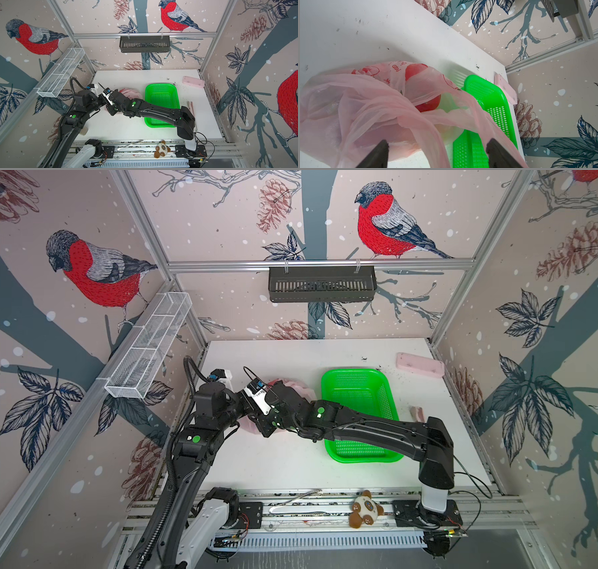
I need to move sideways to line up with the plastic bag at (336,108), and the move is 7.1in left.
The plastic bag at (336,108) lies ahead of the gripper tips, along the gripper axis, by 4.6in.
